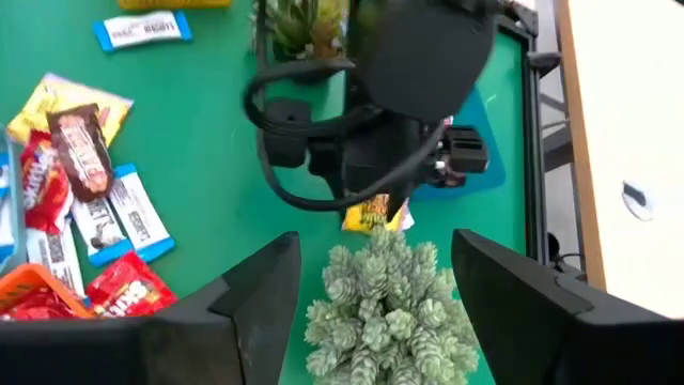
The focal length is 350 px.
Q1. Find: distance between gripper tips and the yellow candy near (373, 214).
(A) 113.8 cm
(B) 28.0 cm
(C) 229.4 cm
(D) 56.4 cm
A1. B

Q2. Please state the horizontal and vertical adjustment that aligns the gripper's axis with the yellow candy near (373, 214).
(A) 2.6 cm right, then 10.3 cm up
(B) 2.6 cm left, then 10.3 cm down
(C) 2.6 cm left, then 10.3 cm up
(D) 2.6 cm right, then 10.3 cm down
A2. D

